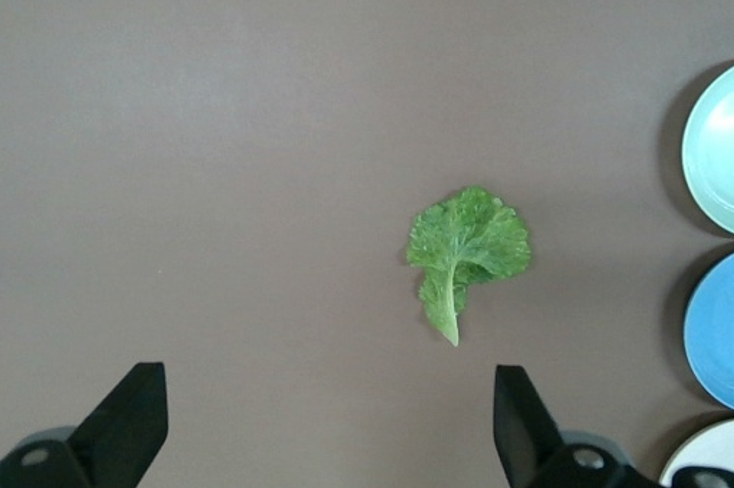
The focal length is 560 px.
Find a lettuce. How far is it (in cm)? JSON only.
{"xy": [466, 250], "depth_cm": 60.7}
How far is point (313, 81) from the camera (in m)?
0.616
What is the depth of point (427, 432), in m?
0.652
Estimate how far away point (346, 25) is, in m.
0.608
